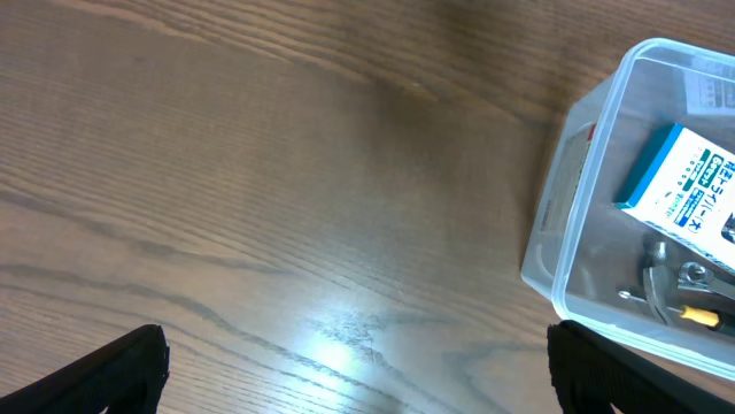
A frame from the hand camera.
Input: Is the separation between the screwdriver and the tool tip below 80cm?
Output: Yes.
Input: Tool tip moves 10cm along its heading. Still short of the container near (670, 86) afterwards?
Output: Yes.
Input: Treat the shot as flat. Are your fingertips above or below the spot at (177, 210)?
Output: Below.
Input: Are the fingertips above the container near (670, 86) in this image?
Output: No.
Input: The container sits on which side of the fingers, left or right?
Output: Right.
